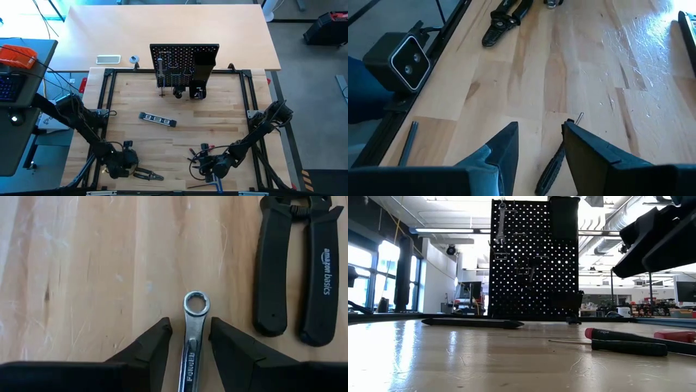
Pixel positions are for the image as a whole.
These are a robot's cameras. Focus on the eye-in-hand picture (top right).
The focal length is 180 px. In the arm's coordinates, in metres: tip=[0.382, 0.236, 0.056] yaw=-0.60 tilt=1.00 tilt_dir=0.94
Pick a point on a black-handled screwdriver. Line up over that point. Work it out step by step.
Black-handled screwdriver: at (552, 166)
Going straight down, the gripper lands at: (533, 161)
Offset right in the picture ~ 0.015 m
Offset up in the picture ~ -0.006 m
Picture right, in the arm's axes = (cos(yaw), sin(yaw)) = (cos(-0.60), sin(-0.60)) = (0.825, -0.565)
Picture up, in the arm's axes = (-sin(yaw), cos(yaw)) = (0.565, 0.825)
Move = offset right * picture right + offset up * picture up = 0.015 * (0.825, -0.565) + (-0.006) * (0.565, 0.825) = (0.009, -0.013) m
Goal = tip + move = (0.382, 0.236) + (0.009, -0.013) = (0.391, 0.223) m
Length of the move = sqrt(0.009**2 + (-0.013)**2) = 0.016 m
Lined up already (within 0.02 m)? 0.016 < 0.02, so yes
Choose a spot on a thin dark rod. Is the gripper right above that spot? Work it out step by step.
Thin dark rod: at (408, 143)
Going straight down, the gripper lands at: (533, 161)
Offset right in the picture ~ -0.117 m
Offset up in the picture ~ 0.013 m
Picture right, in the arm's axes = (cos(yaw), sin(yaw)) = (cos(-0.60), sin(-0.60)) = (0.825, -0.565)
Picture up, in the arm's axes = (-sin(yaw), cos(yaw)) = (0.565, 0.825)
Move = offset right * picture right + offset up * picture up = -0.117 * (0.825, -0.565) + 0.013 * (0.565, 0.825) = (-0.089, 0.077) m
Goal = tip + move = (0.382, 0.236) + (-0.089, 0.077) = (0.293, 0.313) m
Length of the move = sqrt((-0.089)**2 + 0.077**2) = 0.118 m
Lined up (within 0.02 m)? 0.118 >= 0.02, so no
